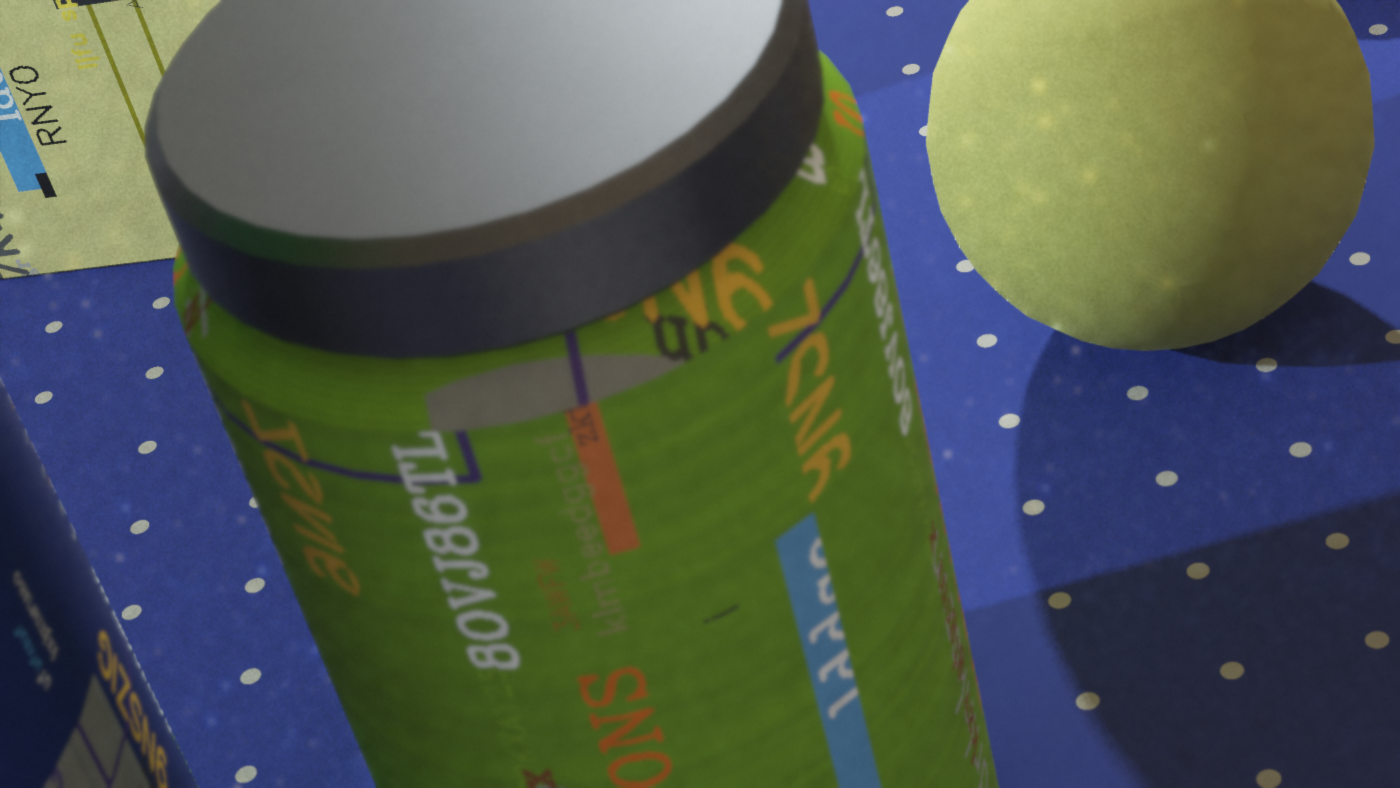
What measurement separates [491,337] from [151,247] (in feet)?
0.84

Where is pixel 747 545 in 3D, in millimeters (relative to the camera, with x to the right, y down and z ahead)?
(5, 15, 282)

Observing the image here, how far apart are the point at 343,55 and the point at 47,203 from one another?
23.0cm

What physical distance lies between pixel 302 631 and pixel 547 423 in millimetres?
167

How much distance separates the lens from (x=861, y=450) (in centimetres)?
29.0

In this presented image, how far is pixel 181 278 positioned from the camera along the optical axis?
0.29 meters

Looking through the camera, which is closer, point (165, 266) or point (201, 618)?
point (201, 618)

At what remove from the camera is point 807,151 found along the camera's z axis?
0.28 meters

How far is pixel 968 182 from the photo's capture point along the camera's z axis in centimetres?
40.3

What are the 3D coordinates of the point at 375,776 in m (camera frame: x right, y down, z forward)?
(-0.038, 0.045, 0.325)

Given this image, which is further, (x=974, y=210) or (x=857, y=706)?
(x=974, y=210)

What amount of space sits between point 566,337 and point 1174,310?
0.16 meters

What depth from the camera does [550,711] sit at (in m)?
0.29

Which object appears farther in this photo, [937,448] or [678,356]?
[937,448]

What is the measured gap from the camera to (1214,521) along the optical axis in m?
0.40

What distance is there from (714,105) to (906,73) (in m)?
0.24

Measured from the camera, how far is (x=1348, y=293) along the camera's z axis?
1.413 ft

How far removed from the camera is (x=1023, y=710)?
0.38 metres

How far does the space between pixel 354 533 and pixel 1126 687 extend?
0.453ft

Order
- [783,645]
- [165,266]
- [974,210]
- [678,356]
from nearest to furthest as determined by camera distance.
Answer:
[678,356]
[783,645]
[974,210]
[165,266]

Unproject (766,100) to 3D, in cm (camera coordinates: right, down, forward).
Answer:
(0.6, -2.8, 26.5)

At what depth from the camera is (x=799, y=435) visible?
0.918 ft

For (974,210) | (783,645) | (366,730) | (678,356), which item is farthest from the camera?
(974,210)
